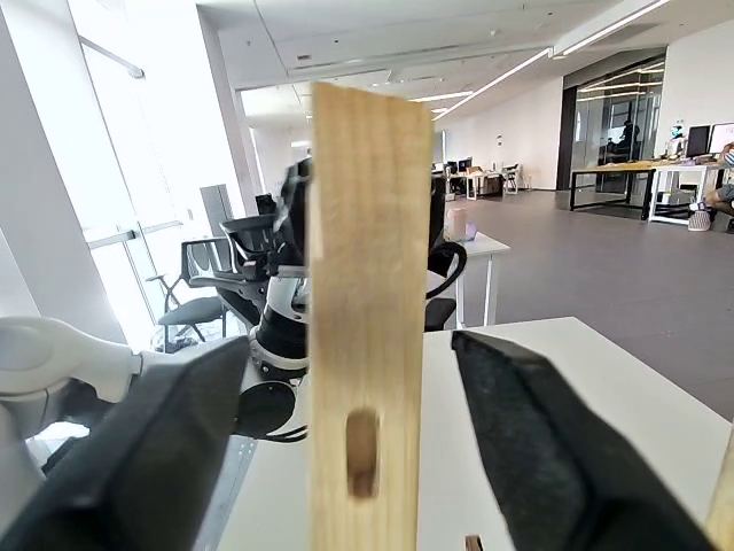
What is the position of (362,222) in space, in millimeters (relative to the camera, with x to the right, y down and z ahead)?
(1, -21, 88)

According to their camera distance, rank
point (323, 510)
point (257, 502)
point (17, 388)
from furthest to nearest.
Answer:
1. point (257, 502)
2. point (17, 388)
3. point (323, 510)

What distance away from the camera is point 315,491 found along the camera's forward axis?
0.291 ft

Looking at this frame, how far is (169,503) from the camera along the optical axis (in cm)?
6.4

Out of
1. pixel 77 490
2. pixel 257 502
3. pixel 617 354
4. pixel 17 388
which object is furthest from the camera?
pixel 617 354

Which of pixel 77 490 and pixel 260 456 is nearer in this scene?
pixel 77 490

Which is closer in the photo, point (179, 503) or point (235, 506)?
point (179, 503)

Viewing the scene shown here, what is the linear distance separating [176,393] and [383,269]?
0.177 feet

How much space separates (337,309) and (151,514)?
5.5 centimetres

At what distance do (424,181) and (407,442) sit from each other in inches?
2.65

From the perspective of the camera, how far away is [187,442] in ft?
0.222

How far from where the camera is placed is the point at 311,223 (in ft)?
0.285

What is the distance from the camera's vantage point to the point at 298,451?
53.9 centimetres

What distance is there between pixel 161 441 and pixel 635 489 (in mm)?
77

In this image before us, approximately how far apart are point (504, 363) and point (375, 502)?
4.8 cm

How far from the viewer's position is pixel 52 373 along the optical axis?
0.263 m

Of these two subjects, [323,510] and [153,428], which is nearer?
[153,428]

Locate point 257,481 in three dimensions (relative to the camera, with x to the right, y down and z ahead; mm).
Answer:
(-146, 248, 496)

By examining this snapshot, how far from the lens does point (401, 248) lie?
0.294 ft

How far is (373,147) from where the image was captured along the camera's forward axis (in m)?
0.086

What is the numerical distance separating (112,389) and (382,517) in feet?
0.975

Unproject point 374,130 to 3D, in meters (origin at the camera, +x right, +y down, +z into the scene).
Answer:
(0.003, -0.044, 0.086)

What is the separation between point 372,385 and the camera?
0.090 meters
